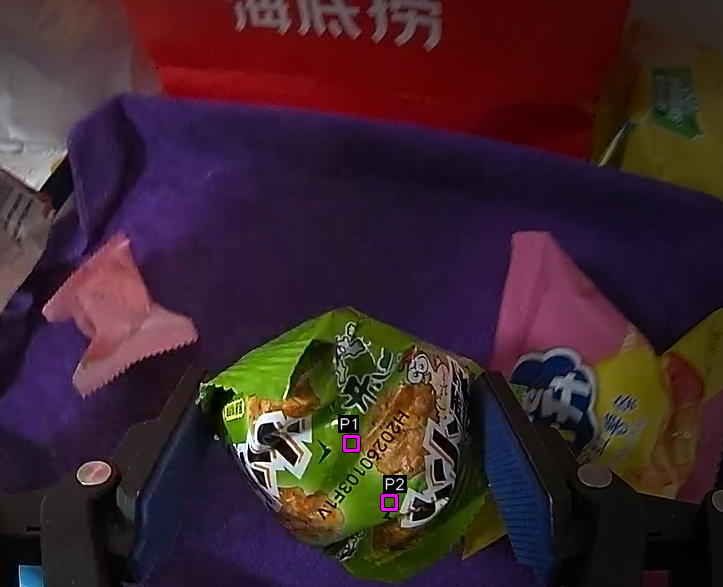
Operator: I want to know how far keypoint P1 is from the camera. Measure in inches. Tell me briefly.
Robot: 3.6 inches, roughly.
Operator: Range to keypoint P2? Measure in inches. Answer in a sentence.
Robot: Keypoint P2 sits about 3.5 inches away.
